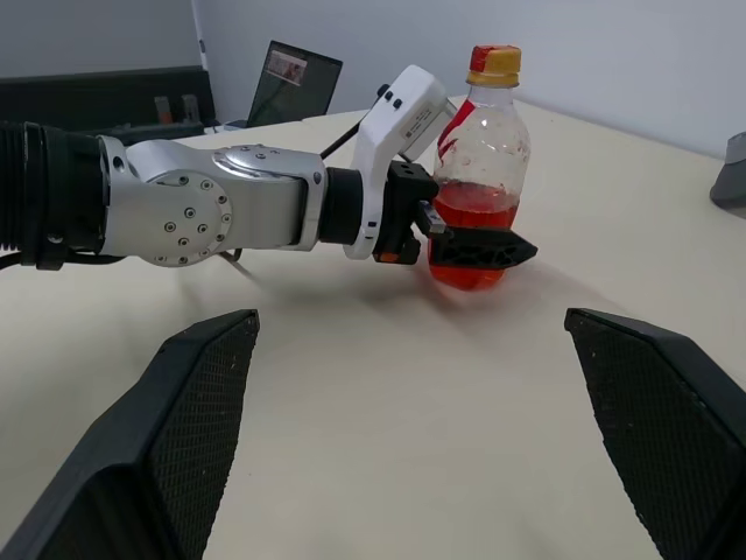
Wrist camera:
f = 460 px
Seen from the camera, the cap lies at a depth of 262 millimeters.
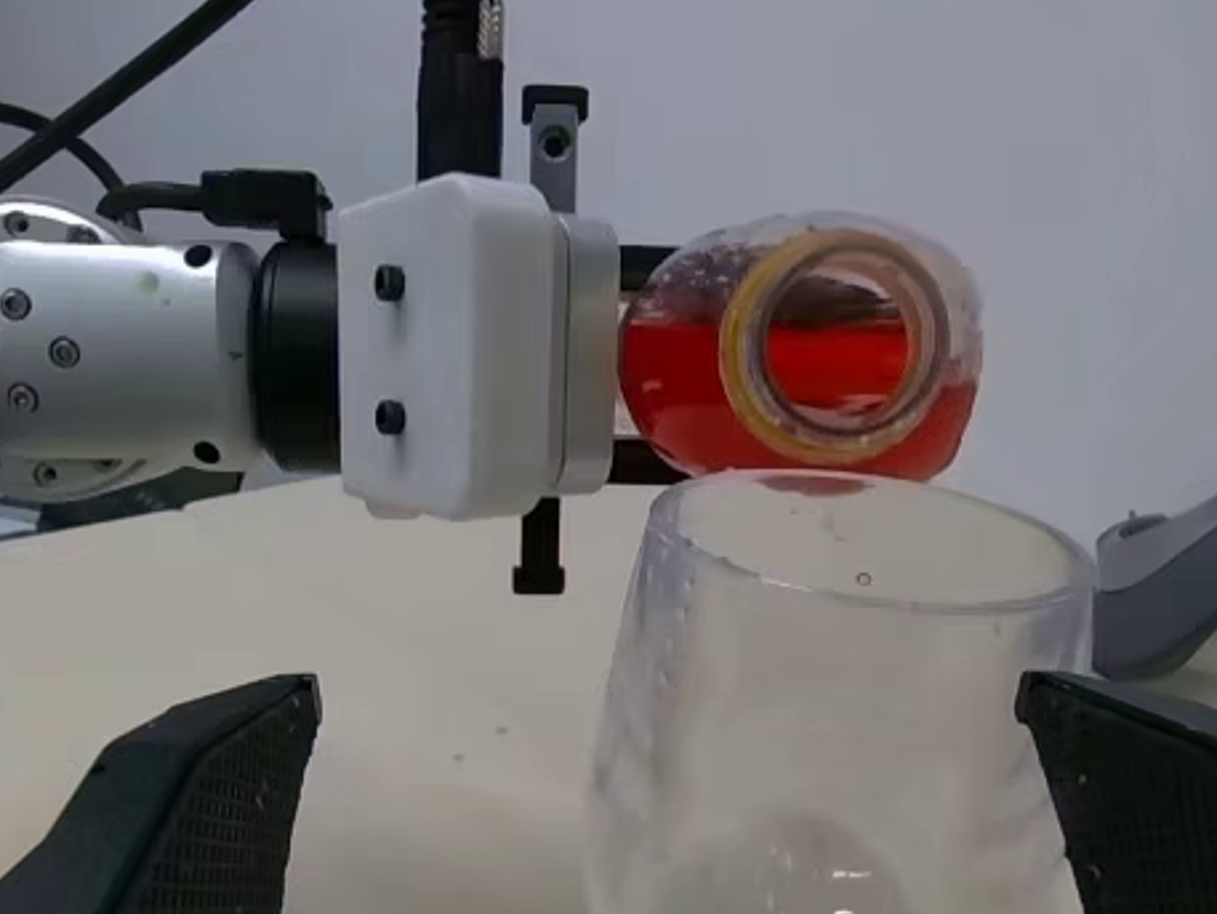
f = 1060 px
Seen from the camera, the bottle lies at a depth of 169 millimeters.
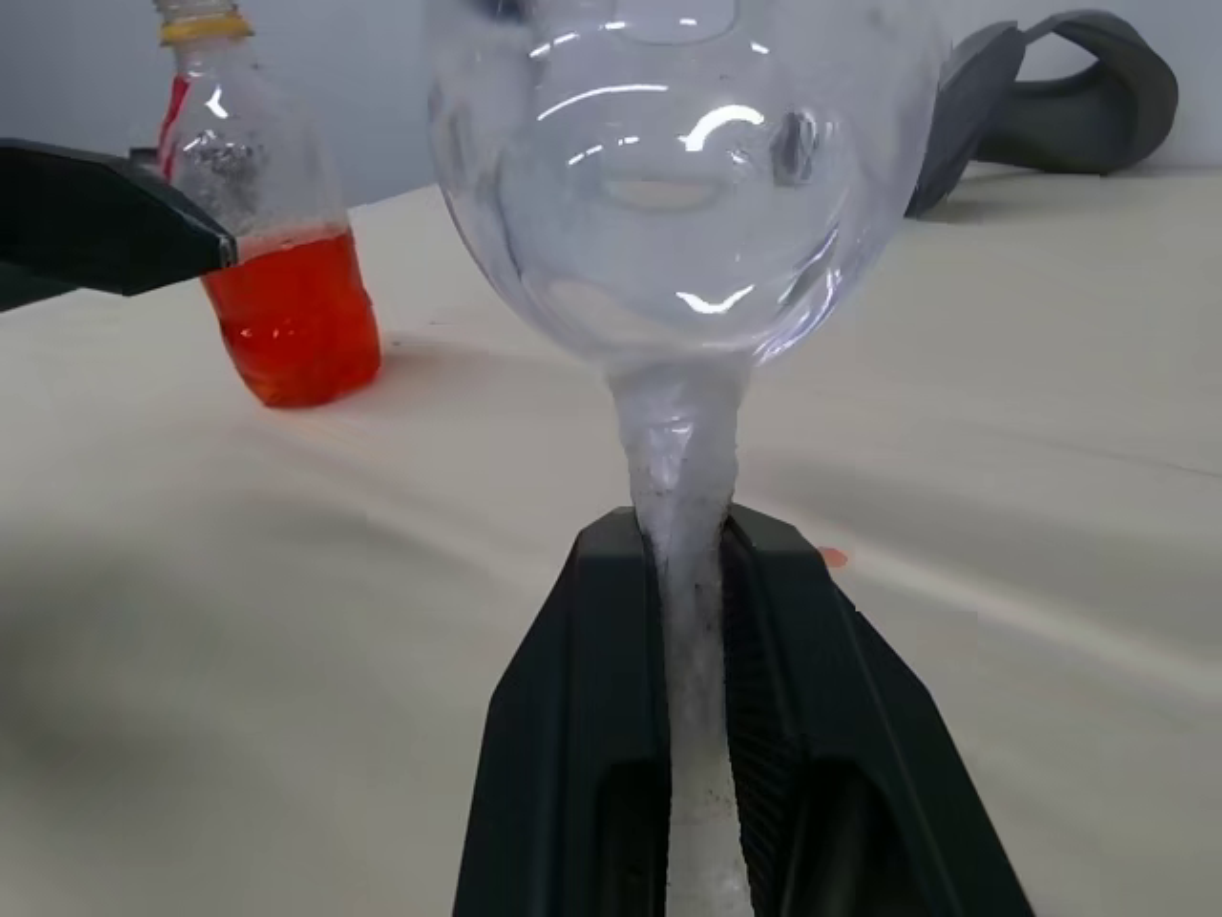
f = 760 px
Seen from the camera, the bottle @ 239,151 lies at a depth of 291 millimeters.
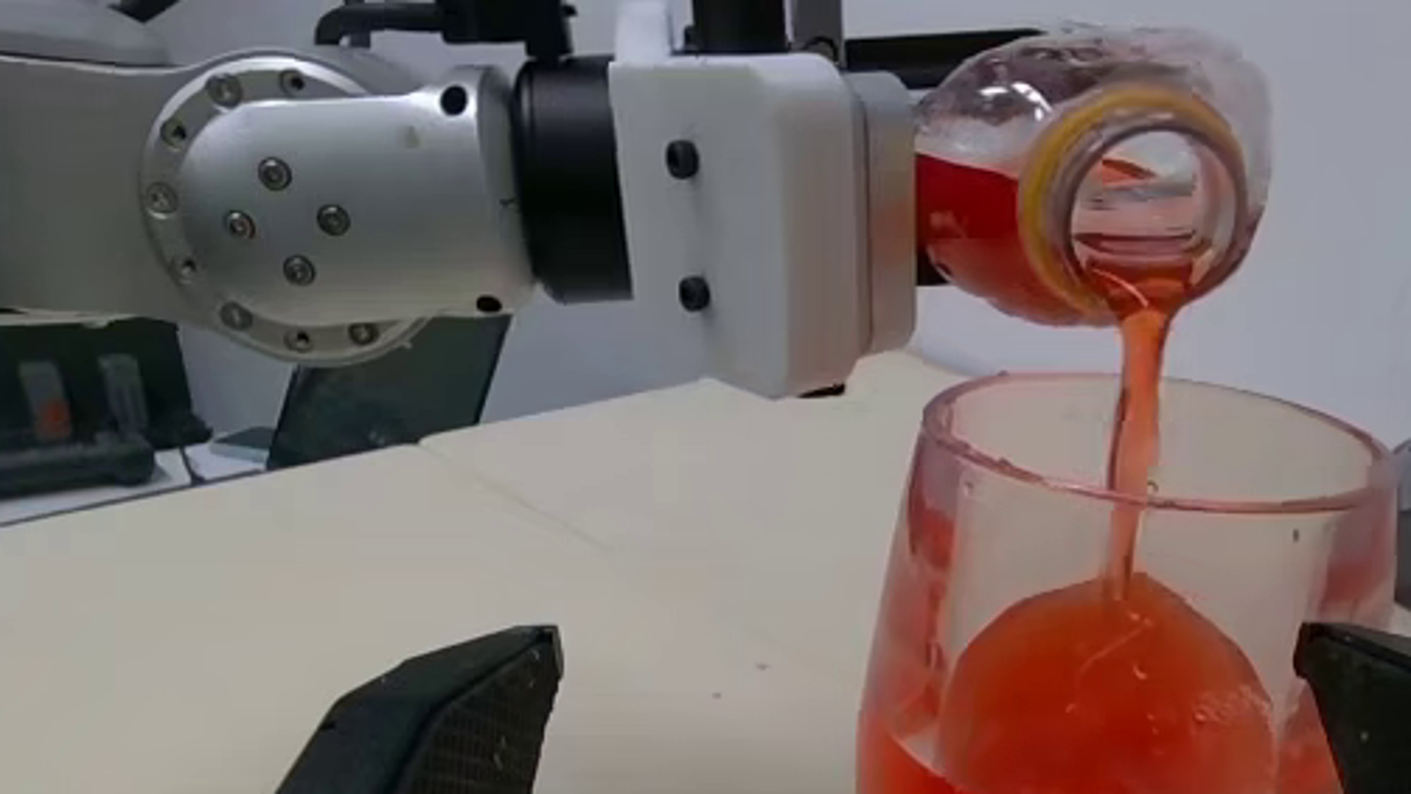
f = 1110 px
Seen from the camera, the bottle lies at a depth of 159 millimeters.
